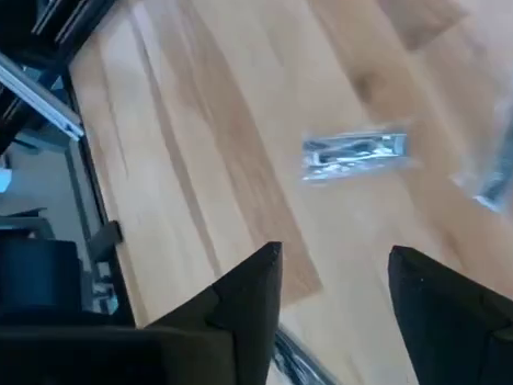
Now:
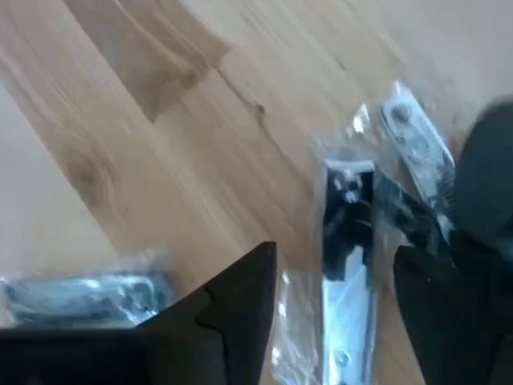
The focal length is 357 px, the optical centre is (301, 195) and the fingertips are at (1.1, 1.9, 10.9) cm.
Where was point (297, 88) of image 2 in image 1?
[507, 36]
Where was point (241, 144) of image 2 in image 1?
[465, 68]
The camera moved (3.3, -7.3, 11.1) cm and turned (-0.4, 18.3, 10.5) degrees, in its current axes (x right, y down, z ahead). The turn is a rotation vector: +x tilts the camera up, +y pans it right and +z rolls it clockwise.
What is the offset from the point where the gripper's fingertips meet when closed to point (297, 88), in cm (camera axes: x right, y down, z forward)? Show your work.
Same point in image 1: (507, 36)
Lens distortion: small
Without the rotation = (507, 36) rotated by (0.4, -18.3, -10.5) degrees = (348, 28)
Shift in y = 28 − 88 = -60 px
Pixels from centre = 28 − 195 = -167 px
Depth = (focal length × move down − pixels from centre × move ahead) ÷ shift = (357 × (-7.3) − (-167) × 11.1) ÷ (-60) = (-2606.1 − (-1853.7)) ÷ (-60) = -752.4 ÷ (-60) = 12.5 cm
Right of the camera = (x − centre x) × depth ÷ focal length = (297 − 301) × 12.5 ÷ 357 = -0.1 cm
Down from the camera = (y − centre y) × depth ÷ focal length = (88 − 195) × 12.5 ÷ 357 = -3.7 cm
Offset = (right, down, depth) − fingertips = (-0.1, -3.7, 12.5) − (1.1, 1.9, 10.9) = (-1.2, -5.6, 1.6) cm
Between the fingers? no
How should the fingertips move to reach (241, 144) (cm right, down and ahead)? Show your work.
Same point in image 1: (465, 68)
Lens distortion: small
Without the rotation = (465, 68) rotated by (0.4, -18.3, -10.5) degrees = (318, 59)
Shift in y = 59 − 144 = -85 px
Pixels from centre = 59 − 195 = -136 px
Depth = (focal length × move down − pixels from centre × move ahead) ÷ shift = (357 × (-7.3) − (-136) × 11.1) ÷ (-85) = (-2606.1 − (-1509.6)) ÷ (-85) = -1096.5 ÷ (-85) = 12.9 cm
Right of the camera = (x − centre x) × depth ÷ focal length = (241 − 301) × 12.9 ÷ 357 = -2.2 cm
Down from the camera = (y − centre y) × depth ÷ focal length = (144 − 195) × 12.9 ÷ 357 = -1.8 cm
Offset = (right, down, depth) − fingertips = (-2.2, -1.8, 12.9) − (1.1, 1.9, 10.9) = (-3.3, -3.7, 2.0) cm
Between the fingers? no
